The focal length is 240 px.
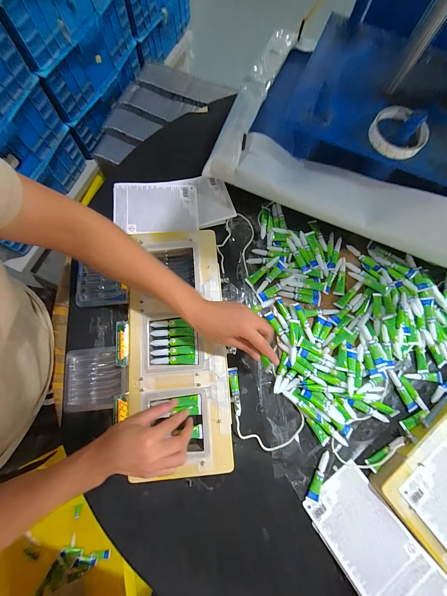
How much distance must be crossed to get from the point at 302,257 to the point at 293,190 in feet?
0.419

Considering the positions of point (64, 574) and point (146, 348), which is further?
point (64, 574)

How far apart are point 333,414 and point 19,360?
51.1 cm

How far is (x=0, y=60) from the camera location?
1.542 ft

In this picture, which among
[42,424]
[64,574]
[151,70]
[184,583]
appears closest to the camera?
[184,583]

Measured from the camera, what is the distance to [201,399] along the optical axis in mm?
412

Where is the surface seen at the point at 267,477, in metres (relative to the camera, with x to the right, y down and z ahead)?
(0.076, 0.312, 0.423)

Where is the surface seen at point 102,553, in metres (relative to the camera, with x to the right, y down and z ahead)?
(-0.332, 0.702, 0.668)

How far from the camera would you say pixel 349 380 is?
0.436 meters

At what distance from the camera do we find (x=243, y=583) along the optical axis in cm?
39.1

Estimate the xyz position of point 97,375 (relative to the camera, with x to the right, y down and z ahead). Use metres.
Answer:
(-0.225, 0.139, 0.435)

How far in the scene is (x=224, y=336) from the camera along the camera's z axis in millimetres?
355

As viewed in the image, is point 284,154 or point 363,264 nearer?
point 284,154

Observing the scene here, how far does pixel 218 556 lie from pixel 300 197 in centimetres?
63.5

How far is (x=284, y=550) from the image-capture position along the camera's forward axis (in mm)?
396

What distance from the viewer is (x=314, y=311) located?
0.474m

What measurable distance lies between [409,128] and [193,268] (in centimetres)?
40.6

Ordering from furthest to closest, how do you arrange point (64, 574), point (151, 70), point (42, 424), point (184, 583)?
point (151, 70) → point (64, 574) → point (42, 424) → point (184, 583)

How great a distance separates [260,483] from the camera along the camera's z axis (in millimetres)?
420

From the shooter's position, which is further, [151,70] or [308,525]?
[151,70]

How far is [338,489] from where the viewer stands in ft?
1.368

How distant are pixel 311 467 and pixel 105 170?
866mm

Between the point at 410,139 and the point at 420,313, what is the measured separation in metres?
0.305
